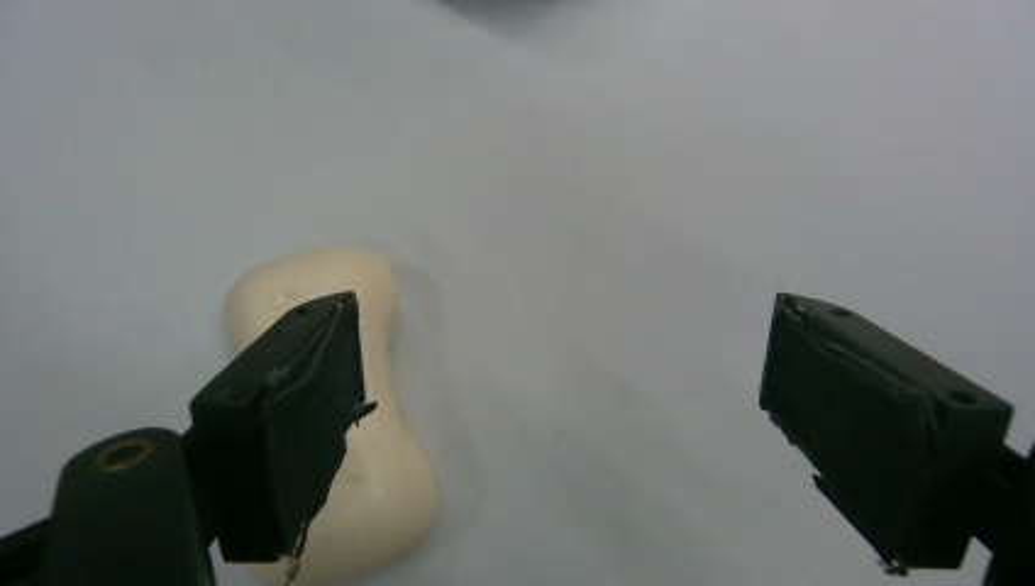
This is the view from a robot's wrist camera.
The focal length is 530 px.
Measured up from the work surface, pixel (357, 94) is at 0.000 metres.
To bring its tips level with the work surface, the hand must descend 0.068 metres.
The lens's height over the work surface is 0.173 metres.
